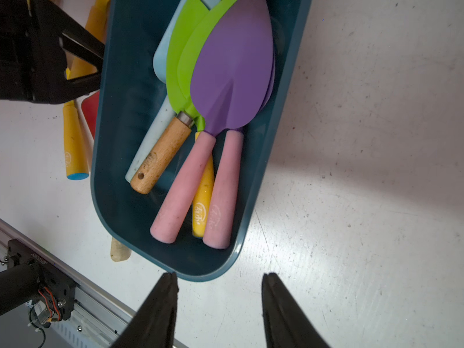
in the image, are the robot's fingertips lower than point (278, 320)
no

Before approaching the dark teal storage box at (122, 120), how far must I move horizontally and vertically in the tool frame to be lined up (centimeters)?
10.8 centimeters to the left, 4.2 centimeters up

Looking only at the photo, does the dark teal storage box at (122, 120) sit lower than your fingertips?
no

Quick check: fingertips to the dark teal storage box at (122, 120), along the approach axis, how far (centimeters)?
14.5 centimeters

